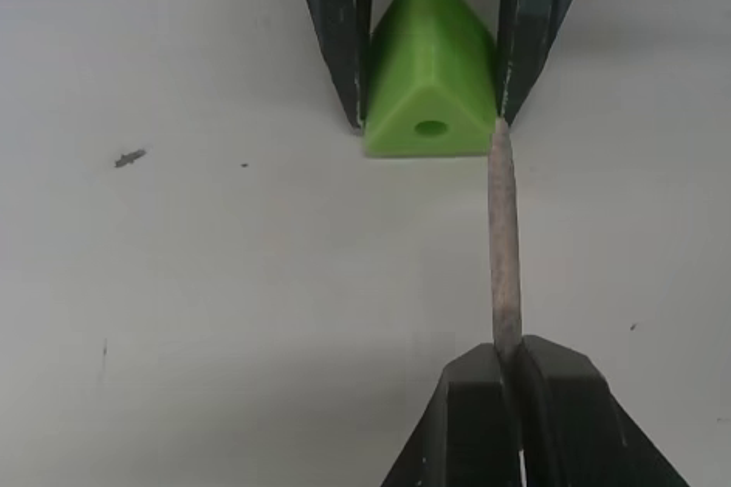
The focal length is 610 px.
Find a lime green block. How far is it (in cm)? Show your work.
Pixel: (432, 98)
Opposite edges: (372, 60), (491, 60)
Size in pixels = 491 - 372 = 119 px
Real size ≈ 2.6 cm
Distance = focal length · real size / size in pixels = 610 · 2.6 / 119 = 13.3 cm
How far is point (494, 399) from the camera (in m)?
0.074
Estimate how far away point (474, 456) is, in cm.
6.6
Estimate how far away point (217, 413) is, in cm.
12.8
